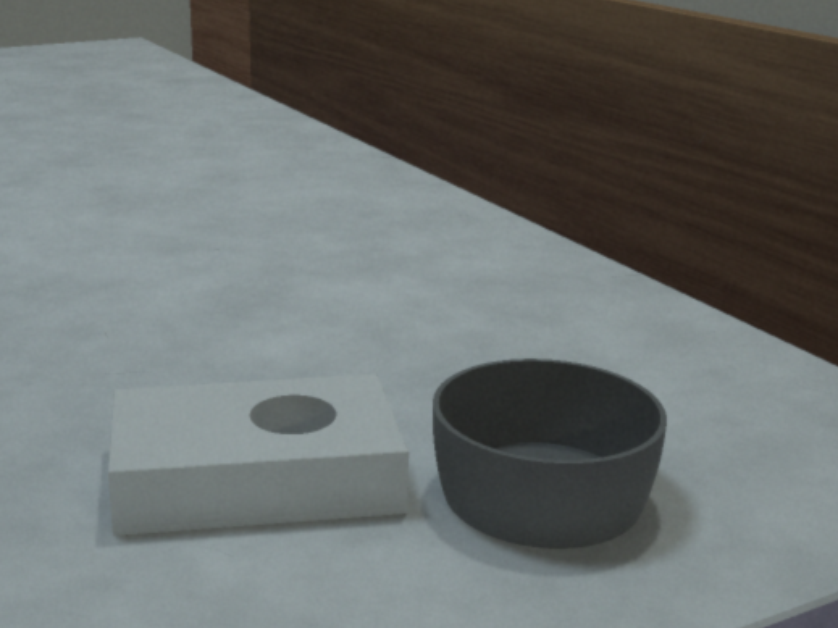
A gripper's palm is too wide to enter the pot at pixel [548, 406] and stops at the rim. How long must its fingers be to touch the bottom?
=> 4.1 centimeters.
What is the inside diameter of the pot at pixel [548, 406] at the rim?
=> 9.6 centimeters.
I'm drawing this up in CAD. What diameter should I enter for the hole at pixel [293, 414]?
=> 4.0 centimeters.
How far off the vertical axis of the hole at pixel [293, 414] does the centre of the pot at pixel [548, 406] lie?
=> 11.4 centimeters.
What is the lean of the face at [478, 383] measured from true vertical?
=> 2°.
